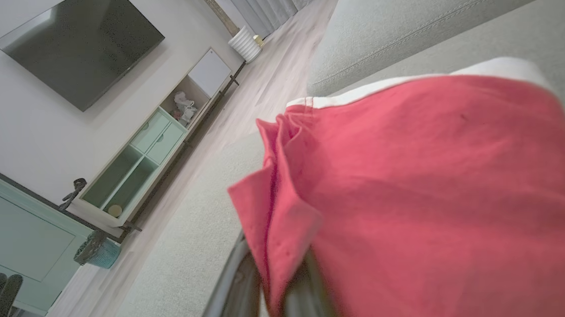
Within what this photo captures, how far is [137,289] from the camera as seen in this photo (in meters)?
0.381

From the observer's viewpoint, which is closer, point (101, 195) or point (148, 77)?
point (101, 195)

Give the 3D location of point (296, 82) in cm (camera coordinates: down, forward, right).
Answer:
(-49.4, 167.8, 8.8)

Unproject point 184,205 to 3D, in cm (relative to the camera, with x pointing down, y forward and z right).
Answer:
(9.5, 47.9, -19.6)

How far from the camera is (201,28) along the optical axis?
3111mm

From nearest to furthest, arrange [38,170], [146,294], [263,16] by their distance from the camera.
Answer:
[146,294]
[38,170]
[263,16]

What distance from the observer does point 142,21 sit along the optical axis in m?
2.500

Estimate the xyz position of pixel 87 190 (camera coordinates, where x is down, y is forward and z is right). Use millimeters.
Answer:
(230, 1689, -1409)

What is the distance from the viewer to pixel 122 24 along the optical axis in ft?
7.692

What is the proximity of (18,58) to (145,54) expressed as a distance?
3.249 feet

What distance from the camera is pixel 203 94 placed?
2570 mm

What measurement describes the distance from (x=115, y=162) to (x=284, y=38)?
2.191m

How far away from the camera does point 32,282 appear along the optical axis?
2.006 meters

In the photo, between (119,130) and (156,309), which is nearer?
(156,309)

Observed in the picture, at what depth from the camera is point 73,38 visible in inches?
79.02

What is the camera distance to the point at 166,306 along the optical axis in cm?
28.1

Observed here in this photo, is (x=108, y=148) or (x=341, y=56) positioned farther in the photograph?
(x=108, y=148)

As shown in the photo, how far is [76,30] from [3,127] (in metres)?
0.981

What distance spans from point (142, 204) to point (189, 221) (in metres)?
1.852

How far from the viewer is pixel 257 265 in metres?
0.070

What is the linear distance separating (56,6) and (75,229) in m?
2.016

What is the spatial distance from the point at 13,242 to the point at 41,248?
8.58 inches

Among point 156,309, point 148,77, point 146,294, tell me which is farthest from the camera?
point 148,77
